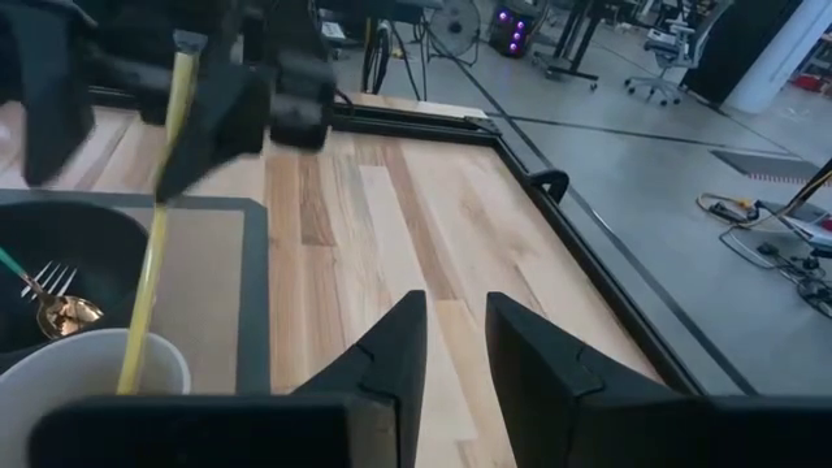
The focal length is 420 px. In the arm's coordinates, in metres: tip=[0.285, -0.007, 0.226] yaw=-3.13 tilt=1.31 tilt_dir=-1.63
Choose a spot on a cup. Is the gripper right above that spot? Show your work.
Cup: at (78, 377)
Where the gripper would land: below the image
Gap right in the image: about -0.158 m
Gap up in the image: about 0.057 m
Image right, in the arm's axes = (cos(yaw), sin(yaw)) = (cos(-3.13), sin(-3.13)) = (-1.000, -0.012)
Image up, in the arm's axes = (-sin(yaw), cos(yaw)) = (0.012, -1.000)
Move = gap right * image right + gap up * image up = -0.158 * (-1.000, -0.012) + 0.057 * (0.012, -1.000) = (0.159, -0.055) m
Target = tip + move = (0.285, -0.007) + (0.159, -0.055) = (0.444, -0.062) m
Length of the move = sqrt(0.159^2 + (-0.055)^2) = 0.168 m
Lined up (within 0.02 m)? 0.168 >= 0.02, so no
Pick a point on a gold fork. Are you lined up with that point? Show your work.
Gold fork: at (52, 280)
Where the gripper would land: below the image
Gap right in the image: about -0.258 m
Gap up in the image: about 0.169 m
Image right, in the arm's axes = (cos(yaw), sin(yaw)) = (cos(-3.13), sin(-3.13)) = (-1.000, -0.012)
Image up, in the arm's axes = (-sin(yaw), cos(yaw)) = (0.012, -1.000)
Move = gap right * image right + gap up * image up = -0.258 * (-1.000, -0.012) + 0.169 * (0.012, -1.000) = (0.260, -0.166) m
Target = tip + move = (0.285, -0.007) + (0.260, -0.166) = (0.545, -0.173) m
Length of the move = sqrt(0.260^2 + (-0.166)^2) = 0.308 m
Lined up (within 0.02 m)? 0.308 >= 0.02, so no
